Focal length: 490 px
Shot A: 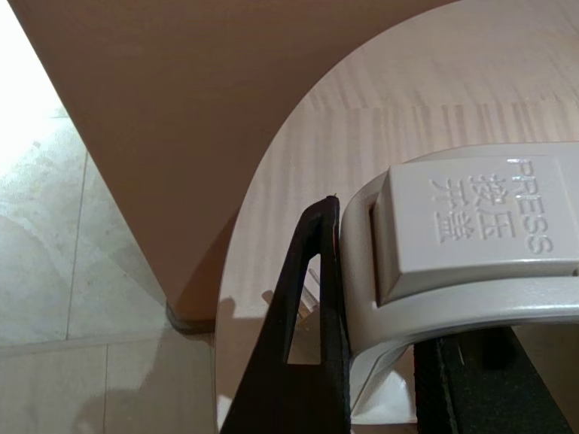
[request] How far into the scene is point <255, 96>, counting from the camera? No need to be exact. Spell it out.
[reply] Fifty-one centimetres.
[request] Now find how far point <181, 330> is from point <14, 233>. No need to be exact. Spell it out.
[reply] Forty-five centimetres.
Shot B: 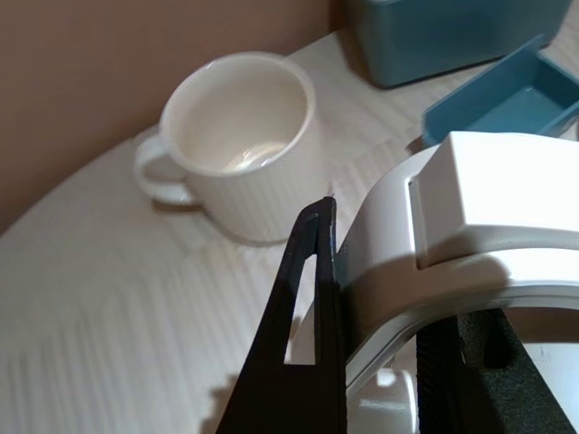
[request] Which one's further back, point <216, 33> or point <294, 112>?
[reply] Point <216, 33>.
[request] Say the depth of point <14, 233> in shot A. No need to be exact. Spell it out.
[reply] One hundred thirteen centimetres.
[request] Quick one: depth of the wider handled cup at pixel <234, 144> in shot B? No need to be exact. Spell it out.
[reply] Thirty-six centimetres.
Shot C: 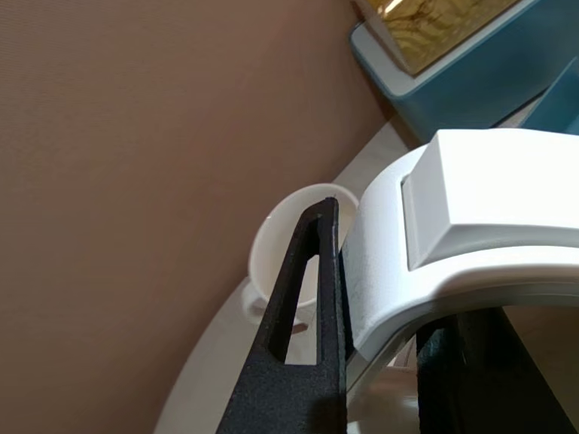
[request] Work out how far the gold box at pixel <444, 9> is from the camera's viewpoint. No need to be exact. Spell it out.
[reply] Thirty-two centimetres.
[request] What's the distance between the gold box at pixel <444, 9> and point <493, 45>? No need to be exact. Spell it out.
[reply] Five centimetres.
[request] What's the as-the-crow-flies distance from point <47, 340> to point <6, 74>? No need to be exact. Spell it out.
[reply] Twenty-two centimetres.
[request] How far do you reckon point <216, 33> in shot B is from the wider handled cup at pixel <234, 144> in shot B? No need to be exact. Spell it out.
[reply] Ten centimetres.
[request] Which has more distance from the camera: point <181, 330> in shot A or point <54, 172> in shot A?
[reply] Point <54, 172> in shot A.
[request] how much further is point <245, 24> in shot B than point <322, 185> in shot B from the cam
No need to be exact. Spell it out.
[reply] Seven centimetres.
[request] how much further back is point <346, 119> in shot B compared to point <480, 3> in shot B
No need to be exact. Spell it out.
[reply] Six centimetres.
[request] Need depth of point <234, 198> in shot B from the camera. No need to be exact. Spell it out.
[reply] Thirty-one centimetres.
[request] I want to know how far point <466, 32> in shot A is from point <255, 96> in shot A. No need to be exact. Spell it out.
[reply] Twenty-three centimetres.
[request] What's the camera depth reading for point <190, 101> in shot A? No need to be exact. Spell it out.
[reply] Fifty centimetres.
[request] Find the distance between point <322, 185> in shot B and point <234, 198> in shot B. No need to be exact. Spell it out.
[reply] Seven centimetres.
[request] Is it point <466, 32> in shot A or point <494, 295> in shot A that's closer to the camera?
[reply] Point <494, 295> in shot A.
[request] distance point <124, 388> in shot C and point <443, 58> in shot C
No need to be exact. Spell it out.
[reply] Forty-two centimetres.
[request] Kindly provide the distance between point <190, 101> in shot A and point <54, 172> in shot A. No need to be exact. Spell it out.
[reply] Eighty-four centimetres.
